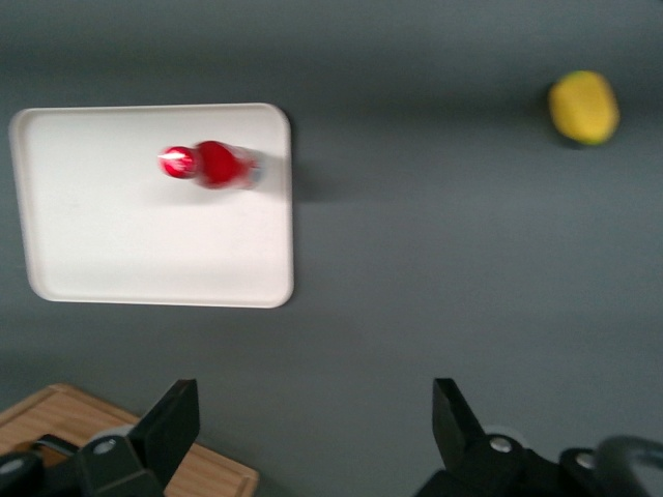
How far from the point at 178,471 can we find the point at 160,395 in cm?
10.7

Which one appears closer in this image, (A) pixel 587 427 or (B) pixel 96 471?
(B) pixel 96 471

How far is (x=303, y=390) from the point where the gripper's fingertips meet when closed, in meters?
0.431

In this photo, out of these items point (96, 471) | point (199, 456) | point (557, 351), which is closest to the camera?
point (96, 471)

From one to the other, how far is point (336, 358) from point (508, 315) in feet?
0.774

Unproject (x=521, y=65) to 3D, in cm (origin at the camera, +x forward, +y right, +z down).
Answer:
(47.3, 22.1, -21.9)

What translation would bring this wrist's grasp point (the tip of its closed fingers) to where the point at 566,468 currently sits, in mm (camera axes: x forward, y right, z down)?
(-68, 61, -5)

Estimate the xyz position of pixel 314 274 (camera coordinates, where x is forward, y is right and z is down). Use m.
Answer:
(0.532, -0.029, 0.034)

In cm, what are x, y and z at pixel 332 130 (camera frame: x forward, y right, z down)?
(50.0, -0.5, -14.8)

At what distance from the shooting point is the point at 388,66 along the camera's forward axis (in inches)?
19.05

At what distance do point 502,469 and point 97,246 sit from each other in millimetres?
589

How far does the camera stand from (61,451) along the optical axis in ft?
1.596

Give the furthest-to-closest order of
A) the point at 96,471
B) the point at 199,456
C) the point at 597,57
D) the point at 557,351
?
the point at 199,456, the point at 557,351, the point at 597,57, the point at 96,471

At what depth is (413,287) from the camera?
0.525 metres

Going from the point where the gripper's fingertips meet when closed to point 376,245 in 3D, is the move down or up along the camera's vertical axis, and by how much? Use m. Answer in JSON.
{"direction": "up", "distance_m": 0.057}

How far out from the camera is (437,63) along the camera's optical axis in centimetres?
47.9

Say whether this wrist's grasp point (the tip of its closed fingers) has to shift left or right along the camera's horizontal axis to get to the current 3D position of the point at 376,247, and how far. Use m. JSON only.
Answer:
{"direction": "right", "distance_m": 0.062}

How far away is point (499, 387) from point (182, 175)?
0.477m

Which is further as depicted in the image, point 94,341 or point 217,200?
point 94,341

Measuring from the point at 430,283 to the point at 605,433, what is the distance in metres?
0.321

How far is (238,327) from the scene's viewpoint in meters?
0.550

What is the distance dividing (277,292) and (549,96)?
0.418m

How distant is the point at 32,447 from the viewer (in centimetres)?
49.5

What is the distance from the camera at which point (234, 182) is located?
43.6cm

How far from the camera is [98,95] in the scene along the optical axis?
0.512 m

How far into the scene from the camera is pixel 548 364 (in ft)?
1.737

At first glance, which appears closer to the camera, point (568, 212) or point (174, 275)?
point (568, 212)
